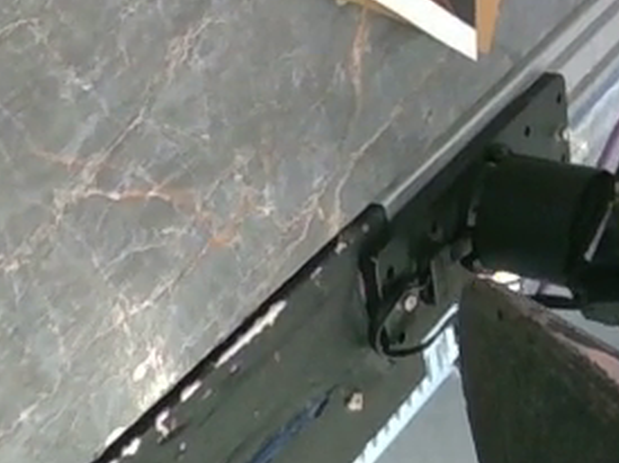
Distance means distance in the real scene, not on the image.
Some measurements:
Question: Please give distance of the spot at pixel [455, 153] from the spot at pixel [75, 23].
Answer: Around 25.9 cm

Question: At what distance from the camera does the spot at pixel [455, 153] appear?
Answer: Around 51.2 cm

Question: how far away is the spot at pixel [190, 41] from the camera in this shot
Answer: Around 34.4 cm

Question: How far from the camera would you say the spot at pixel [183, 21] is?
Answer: Around 34.1 cm

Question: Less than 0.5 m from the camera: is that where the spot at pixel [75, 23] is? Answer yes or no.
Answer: Yes

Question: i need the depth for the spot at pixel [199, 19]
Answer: Around 34.6 cm

